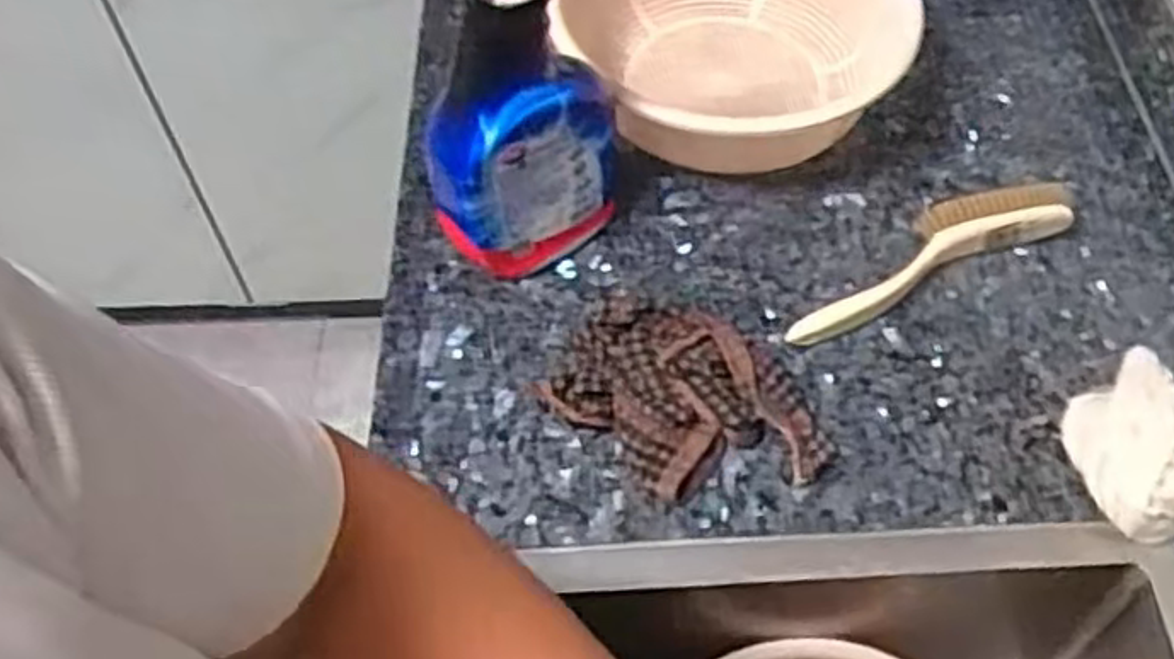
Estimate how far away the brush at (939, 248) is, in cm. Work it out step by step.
Edges: (784, 334), (1072, 199)
Actual size across the view ≈ 22.5 cm
Size in pixels = sqrt((1072 - 784)^2 + (334 - 199)^2) = 318 px
Focal length ≈ 1080 px
Distance from the camera = focal length * actual size / size in pixels = 1080 * 22.5 / 318 = 76.4 cm
